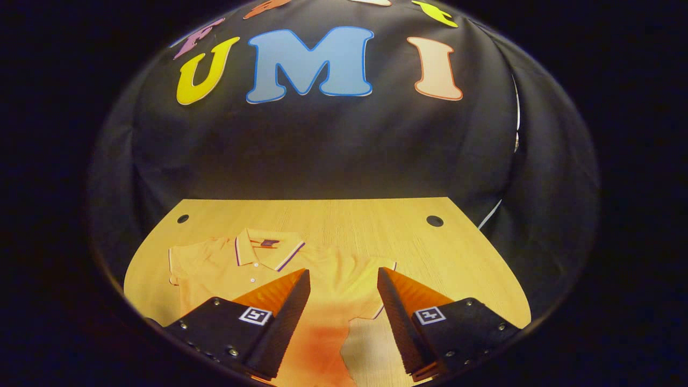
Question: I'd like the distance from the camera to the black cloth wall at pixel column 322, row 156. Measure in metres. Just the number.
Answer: 0.499

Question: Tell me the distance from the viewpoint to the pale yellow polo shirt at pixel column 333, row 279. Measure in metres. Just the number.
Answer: 0.287

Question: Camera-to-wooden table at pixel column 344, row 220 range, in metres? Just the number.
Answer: 0.471

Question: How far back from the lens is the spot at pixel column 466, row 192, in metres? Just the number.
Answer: 0.551

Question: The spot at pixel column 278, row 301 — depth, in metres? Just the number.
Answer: 0.086

